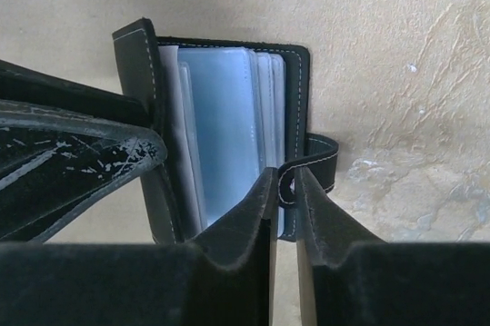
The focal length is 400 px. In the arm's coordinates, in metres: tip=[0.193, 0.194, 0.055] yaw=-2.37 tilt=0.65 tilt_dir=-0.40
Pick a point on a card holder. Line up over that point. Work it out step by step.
Card holder: at (310, 150)
Spot straight below the gripper: (312, 140)
Error right in the picture: about -0.001 m
Error up in the picture: about -0.006 m
Picture right, in the arm's axes = (cos(yaw), sin(yaw)) = (cos(-2.37), sin(-2.37)) = (-0.717, -0.697)
Picture up, in the arm's axes = (-sin(yaw), cos(yaw)) = (0.697, -0.717)
Move = error right * picture right + error up * picture up = -0.001 * (-0.717, -0.697) + (-0.006) * (0.697, -0.717) = (-0.003, 0.005) m
Goal = tip + move = (0.193, 0.194) + (-0.003, 0.005) = (0.190, 0.199) m
Length of the move = sqrt((-0.003)^2 + 0.005^2) = 0.006 m
Already lined up (within 0.02 m)? 0.006 < 0.02, so yes
